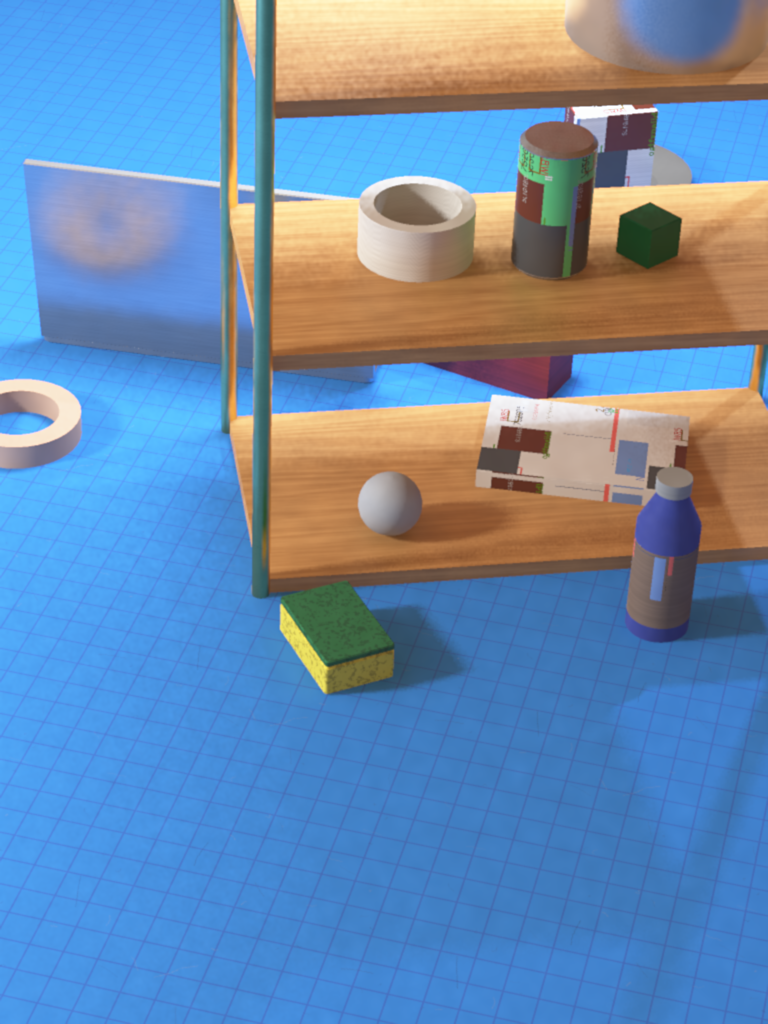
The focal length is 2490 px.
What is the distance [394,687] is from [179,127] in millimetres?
1032

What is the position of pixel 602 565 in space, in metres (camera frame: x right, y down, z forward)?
(0.193, 0.047, 2.201)

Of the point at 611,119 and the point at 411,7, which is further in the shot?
the point at 611,119

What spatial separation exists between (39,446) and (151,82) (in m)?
0.81

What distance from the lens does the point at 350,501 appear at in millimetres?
2251

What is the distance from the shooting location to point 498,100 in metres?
1.92

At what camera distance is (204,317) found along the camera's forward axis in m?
2.42

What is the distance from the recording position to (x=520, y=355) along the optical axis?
205.8 centimetres

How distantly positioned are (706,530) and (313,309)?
1.386ft

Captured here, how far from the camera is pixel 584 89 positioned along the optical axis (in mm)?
1926

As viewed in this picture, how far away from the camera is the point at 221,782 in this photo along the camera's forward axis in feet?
6.42

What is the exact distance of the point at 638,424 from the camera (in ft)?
7.67

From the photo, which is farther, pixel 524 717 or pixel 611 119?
pixel 611 119

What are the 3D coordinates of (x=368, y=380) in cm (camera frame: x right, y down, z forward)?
(-1.5, -12.8, 243.7)

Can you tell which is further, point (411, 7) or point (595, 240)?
point (595, 240)

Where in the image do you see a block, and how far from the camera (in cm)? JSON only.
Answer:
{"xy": [648, 235], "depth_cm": 214.0}

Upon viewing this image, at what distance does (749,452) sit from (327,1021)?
2.660 feet

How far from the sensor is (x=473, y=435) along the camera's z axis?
7.697 feet

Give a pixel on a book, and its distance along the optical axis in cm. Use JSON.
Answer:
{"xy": [578, 449], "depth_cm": 230.0}
